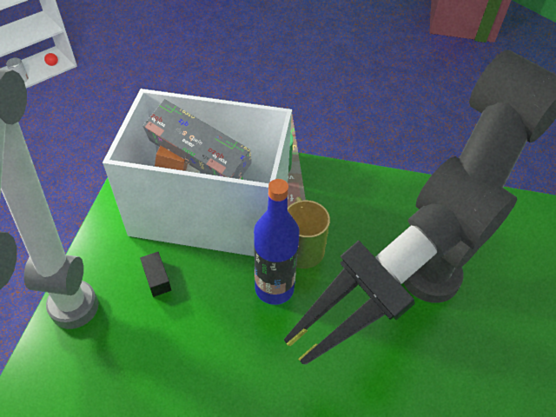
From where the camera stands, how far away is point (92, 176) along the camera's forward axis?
2407mm

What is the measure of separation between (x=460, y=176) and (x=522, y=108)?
0.114 metres

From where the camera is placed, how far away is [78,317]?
957mm

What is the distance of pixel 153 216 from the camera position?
103.4 cm

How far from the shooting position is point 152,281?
1001 millimetres

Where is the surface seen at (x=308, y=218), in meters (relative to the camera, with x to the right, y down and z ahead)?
(0.062, 0.020, 1.077)

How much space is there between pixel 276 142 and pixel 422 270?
15.00 inches

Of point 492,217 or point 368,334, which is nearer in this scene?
point 492,217

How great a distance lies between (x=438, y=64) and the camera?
296.8cm

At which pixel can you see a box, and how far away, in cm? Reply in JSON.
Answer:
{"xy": [155, 274], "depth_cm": 101.1}

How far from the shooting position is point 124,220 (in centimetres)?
106.1

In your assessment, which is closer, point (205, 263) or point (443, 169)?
point (443, 169)

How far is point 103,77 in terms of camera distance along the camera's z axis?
2.833 meters

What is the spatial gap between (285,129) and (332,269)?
0.962ft

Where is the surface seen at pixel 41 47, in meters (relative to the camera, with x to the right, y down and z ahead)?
(-1.313, -0.894, 2.982)

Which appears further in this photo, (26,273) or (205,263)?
(205,263)

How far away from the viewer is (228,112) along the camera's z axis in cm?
105.1

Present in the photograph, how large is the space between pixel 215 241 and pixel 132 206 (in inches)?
6.81
